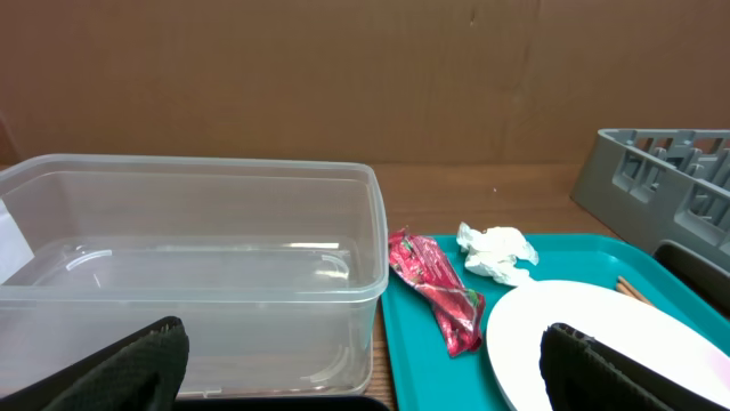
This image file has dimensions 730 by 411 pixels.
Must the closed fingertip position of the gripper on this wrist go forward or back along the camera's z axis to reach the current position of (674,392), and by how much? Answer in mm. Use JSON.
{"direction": "back", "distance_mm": 35}

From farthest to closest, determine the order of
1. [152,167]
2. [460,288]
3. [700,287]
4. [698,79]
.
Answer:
1. [698,79]
2. [700,287]
3. [152,167]
4. [460,288]

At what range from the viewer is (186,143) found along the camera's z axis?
583 mm

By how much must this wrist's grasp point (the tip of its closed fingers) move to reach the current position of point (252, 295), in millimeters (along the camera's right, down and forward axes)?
(-62, 15, 110)

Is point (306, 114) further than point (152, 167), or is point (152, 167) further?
point (306, 114)

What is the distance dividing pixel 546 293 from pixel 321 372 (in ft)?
0.703

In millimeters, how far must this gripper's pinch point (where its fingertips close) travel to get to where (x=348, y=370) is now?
199

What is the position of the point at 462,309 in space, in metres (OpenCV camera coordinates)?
(0.081, 0.086, 0.309)

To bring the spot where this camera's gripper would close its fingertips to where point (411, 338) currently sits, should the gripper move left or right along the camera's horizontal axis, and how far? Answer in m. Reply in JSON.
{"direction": "right", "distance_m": 0.039}

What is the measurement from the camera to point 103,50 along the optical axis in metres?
0.505

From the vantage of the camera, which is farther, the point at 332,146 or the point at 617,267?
the point at 332,146

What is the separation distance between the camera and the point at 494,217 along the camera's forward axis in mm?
493

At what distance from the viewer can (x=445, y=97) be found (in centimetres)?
58.7

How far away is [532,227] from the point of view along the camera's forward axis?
0.475 m

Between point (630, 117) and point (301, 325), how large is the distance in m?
0.693

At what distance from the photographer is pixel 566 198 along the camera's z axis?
1.823 ft

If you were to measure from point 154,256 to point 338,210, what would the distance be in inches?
7.66

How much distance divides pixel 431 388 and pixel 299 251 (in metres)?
0.192

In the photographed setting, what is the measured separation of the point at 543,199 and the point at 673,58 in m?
0.339

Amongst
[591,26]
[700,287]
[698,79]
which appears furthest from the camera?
[698,79]

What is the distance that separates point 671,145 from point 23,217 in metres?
0.785

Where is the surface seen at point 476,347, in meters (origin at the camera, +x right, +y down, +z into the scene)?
(0.089, 0.113, 0.296)

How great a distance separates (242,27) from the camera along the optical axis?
19.99 inches

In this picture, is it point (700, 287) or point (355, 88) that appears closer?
point (700, 287)

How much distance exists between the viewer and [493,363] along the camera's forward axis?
263 mm

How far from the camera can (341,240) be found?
397mm

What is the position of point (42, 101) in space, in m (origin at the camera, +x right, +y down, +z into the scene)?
(-0.468, -0.153, 0.532)
